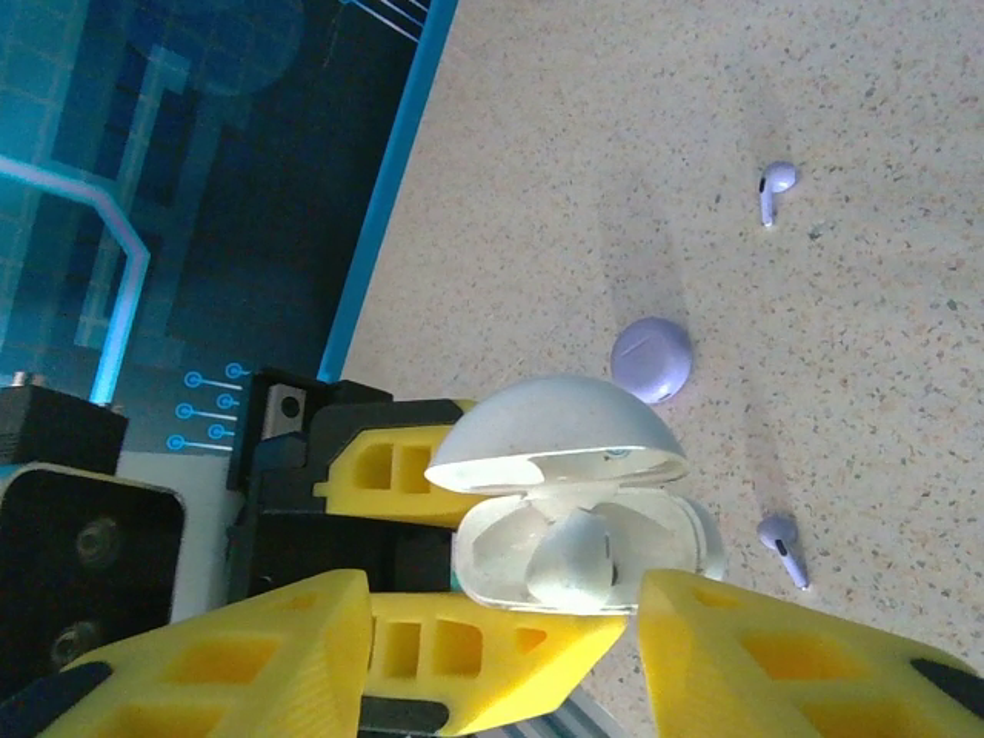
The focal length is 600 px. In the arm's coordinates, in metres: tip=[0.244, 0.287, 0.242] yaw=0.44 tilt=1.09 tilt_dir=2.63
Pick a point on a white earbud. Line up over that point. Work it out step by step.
White earbud: pixel (777, 180)
Where the gripper would land: (532, 598)
Offset right in the image ≈ -0.021 m (measured parallel to the ground, though from here the point appears right of the landing spot)
Offset up in the image ≈ 0.202 m
Image right, in the arm's axes = (cos(yaw), sin(yaw)) = (cos(0.44), sin(0.44)) = (0.905, 0.426)
Image up, in the arm's axes = (-sin(yaw), cos(yaw)) = (-0.426, 0.905)
Move = offset right * image right + offset up * image up = -0.021 * (0.905, 0.426) + 0.202 * (-0.426, 0.905) = (-0.105, 0.174) m
Target = tip + move = (0.244, 0.287) + (-0.105, 0.174) = (0.139, 0.461) m
Distance to move = sqrt((-0.105)^2 + 0.174^2) = 0.203 m
Lined up before the move (within 0.02 m)? 0.203 >= 0.02, so no
